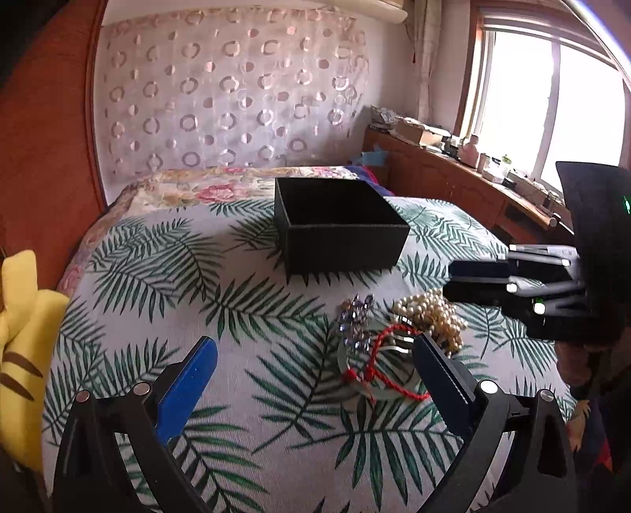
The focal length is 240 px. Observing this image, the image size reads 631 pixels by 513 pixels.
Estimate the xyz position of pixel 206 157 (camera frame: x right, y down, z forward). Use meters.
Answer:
(-0.907, -0.933, 1.735)

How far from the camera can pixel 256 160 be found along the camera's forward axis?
1924 millimetres

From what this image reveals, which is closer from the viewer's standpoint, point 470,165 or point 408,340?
point 408,340

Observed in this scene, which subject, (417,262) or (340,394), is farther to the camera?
(417,262)

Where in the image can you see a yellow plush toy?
(24,347)

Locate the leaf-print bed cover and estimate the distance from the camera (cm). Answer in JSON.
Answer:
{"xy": [166, 276], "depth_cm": 21.7}

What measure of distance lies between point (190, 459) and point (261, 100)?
83.90 inches

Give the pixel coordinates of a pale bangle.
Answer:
(357, 381)

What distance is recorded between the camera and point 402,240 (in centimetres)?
24.4

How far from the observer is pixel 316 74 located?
1547 millimetres

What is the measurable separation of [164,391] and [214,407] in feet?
0.28

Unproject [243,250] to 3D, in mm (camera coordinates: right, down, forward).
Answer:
(-81, -21, 265)

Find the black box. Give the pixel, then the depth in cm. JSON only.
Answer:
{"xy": [339, 229], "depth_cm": 21.7}

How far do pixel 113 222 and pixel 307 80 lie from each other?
179.6cm

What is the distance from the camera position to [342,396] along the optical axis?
152 millimetres

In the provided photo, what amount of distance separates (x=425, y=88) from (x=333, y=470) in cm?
243.3

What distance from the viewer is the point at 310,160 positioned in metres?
2.06

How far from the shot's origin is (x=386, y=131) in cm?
186.3

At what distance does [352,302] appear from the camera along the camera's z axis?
0.677 ft

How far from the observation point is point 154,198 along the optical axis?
906 millimetres

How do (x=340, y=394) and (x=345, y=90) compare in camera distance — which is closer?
(x=340, y=394)
